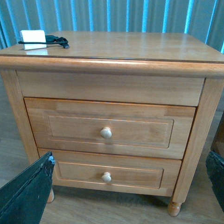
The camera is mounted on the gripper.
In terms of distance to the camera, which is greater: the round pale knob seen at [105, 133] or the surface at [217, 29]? The surface at [217, 29]
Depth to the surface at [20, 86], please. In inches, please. Approximately 15.2 in
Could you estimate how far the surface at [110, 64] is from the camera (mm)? Approximately 332 mm
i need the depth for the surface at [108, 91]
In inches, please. Approximately 14.7 in
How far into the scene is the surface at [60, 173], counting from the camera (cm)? Approximately 53.0 cm
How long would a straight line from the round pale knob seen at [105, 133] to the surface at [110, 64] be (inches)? Approximately 6.0 in
